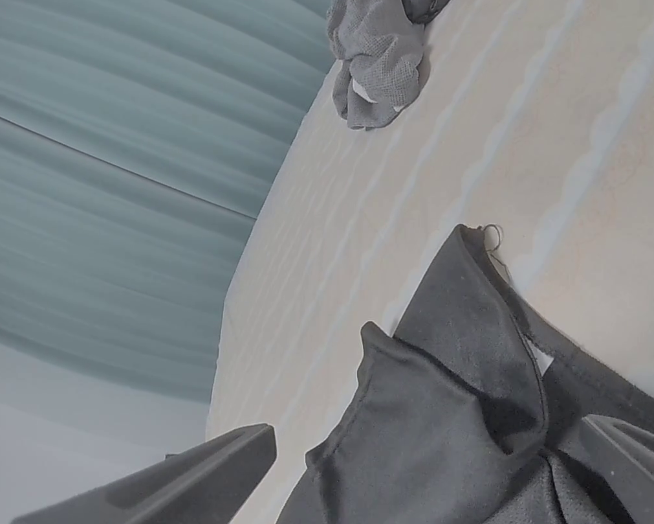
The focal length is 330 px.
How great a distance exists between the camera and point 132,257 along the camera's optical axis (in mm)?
1808

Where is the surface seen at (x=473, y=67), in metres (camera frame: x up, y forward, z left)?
(0.165, 0.237, -0.114)

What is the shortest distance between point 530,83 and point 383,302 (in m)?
0.19

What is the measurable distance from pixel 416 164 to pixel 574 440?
23.7 centimetres

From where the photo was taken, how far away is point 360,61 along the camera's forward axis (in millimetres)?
348

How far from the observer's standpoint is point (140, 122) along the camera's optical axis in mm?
1444

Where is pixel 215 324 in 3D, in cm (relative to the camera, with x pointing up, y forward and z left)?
(-38.7, 212.5, 70.7)

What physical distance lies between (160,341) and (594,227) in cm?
242.7

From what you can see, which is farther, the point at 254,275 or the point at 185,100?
the point at 185,100

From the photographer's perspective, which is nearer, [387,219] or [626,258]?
[626,258]

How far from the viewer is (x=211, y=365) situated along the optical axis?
231.2 cm

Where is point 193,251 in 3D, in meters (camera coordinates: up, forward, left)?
(0.054, 1.837, 0.731)

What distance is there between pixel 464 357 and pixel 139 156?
5.825 ft

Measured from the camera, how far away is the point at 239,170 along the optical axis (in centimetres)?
162.8

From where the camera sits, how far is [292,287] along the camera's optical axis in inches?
20.31

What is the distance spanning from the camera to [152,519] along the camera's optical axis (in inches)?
2.12

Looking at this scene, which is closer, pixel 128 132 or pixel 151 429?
pixel 128 132

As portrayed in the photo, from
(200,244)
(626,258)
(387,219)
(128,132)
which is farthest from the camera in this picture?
(200,244)

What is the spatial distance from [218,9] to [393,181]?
4.741 ft

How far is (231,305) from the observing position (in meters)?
1.26

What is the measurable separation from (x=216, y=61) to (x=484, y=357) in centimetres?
161.0

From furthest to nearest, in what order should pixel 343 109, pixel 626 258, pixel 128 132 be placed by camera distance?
pixel 128 132 > pixel 343 109 > pixel 626 258

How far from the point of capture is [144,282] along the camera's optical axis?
6.242 feet
